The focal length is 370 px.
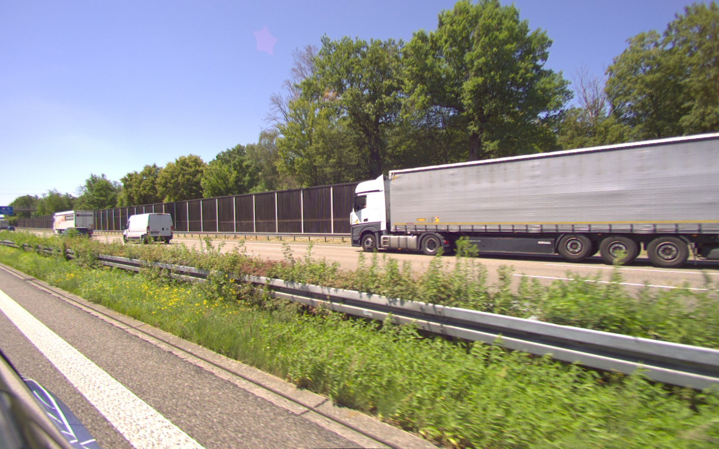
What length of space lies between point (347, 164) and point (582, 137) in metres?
29.3

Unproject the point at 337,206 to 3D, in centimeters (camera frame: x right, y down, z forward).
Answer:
(-143, -144, 3264)

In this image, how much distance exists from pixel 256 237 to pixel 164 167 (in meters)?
25.0

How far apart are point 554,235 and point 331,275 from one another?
9.11 meters

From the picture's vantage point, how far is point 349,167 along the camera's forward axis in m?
41.4

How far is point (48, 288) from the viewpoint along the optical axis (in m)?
9.71

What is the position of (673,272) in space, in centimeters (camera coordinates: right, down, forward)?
(922, 139, 1079)

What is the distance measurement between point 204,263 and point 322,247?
18532 millimetres

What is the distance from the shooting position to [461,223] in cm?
1619

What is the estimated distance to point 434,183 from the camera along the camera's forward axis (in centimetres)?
1689

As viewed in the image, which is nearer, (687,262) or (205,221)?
(687,262)

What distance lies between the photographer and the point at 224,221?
1781 inches

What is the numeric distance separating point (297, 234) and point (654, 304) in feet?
112

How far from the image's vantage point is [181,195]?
52789mm

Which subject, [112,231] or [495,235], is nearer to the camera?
[495,235]

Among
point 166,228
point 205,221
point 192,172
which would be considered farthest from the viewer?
point 192,172

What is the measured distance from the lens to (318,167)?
35617 millimetres

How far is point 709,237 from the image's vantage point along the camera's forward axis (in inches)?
447

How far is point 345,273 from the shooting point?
11066mm

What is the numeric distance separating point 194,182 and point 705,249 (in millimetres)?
53632

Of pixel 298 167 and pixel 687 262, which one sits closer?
pixel 687 262

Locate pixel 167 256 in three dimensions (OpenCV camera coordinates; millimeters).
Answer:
(-4264, 739, 8526)

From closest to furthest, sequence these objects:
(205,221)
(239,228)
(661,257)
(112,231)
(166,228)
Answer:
(661,257)
(166,228)
(239,228)
(205,221)
(112,231)
